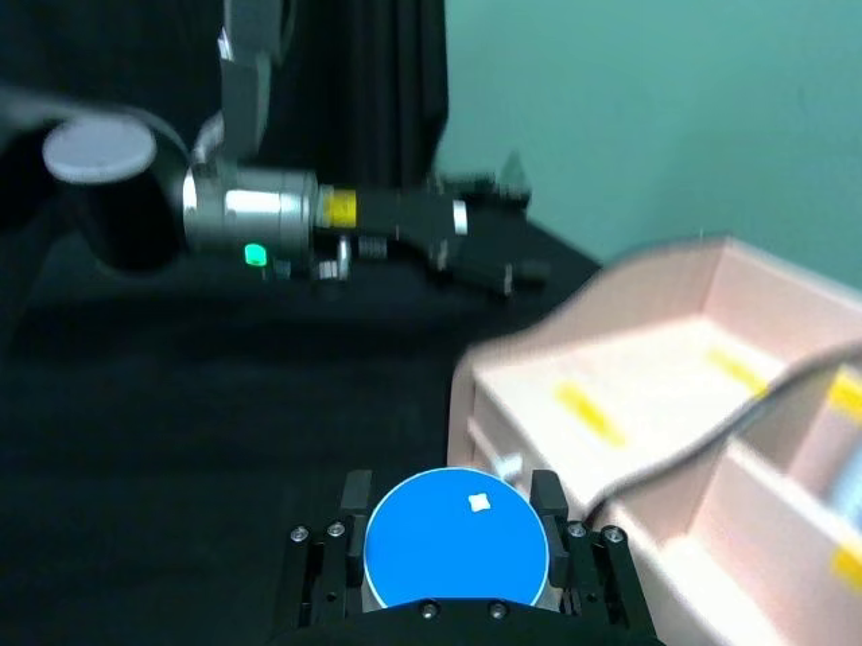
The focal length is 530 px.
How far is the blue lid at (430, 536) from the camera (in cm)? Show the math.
Physical span ≈ 4.6 cm
Opposite edges: (367, 538), (545, 535)
Apparent span = √((545 − 367)² + (538 − 535)²) = 178 px
Depth = focal length × physical span / apparent span = 530 × 4.6 / 178 = 13.7 cm
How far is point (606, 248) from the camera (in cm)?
63.1
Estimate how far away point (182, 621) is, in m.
0.251
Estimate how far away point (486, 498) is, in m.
0.144
